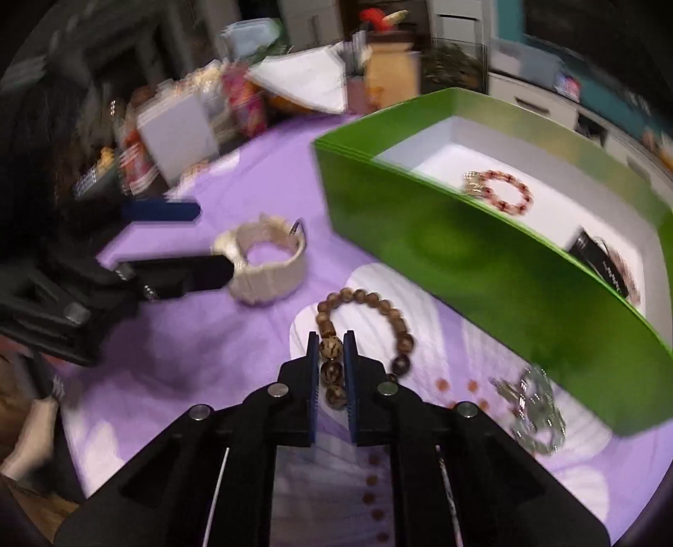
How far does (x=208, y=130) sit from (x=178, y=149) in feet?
0.176

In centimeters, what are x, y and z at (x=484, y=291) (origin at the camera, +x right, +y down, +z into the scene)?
(7.2, 0.8, 10.8)

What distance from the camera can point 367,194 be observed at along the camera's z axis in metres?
0.130

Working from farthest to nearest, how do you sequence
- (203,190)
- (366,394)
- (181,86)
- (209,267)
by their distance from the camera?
(181,86), (203,190), (209,267), (366,394)

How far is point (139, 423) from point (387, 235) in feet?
0.667

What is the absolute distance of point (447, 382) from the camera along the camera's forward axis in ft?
0.373

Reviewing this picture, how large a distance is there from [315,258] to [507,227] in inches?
4.92

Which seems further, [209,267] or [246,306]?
[246,306]

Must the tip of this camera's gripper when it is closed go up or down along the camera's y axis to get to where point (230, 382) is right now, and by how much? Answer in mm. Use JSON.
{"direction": "down", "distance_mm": 26}

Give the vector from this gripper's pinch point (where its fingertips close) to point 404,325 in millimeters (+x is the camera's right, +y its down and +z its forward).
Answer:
(37, -9, 4)

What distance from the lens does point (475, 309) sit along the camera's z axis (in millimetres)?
121

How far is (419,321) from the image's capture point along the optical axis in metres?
0.137

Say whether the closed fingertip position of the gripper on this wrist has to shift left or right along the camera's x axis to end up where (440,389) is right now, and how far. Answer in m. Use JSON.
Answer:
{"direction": "right", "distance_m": 0.053}

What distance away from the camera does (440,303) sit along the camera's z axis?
0.464 feet

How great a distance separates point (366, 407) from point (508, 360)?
0.308 feet

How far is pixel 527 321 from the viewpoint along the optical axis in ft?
0.309

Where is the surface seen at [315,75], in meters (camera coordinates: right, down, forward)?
(-0.028, -0.315, 0.324)

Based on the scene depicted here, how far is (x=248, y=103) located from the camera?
330 millimetres

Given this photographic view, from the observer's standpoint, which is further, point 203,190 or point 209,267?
point 203,190

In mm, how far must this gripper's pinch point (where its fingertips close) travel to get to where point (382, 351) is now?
26

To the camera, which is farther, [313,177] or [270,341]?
[313,177]

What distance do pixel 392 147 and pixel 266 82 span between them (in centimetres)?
21.2

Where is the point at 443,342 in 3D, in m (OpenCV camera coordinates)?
(0.060, 0.037, 0.127)

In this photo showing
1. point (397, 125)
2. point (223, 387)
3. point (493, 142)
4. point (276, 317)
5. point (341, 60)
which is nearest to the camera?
point (223, 387)

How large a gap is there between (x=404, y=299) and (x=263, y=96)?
38.9 cm

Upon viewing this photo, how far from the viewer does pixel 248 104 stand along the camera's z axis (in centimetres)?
33.1

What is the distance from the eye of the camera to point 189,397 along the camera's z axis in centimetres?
12.6
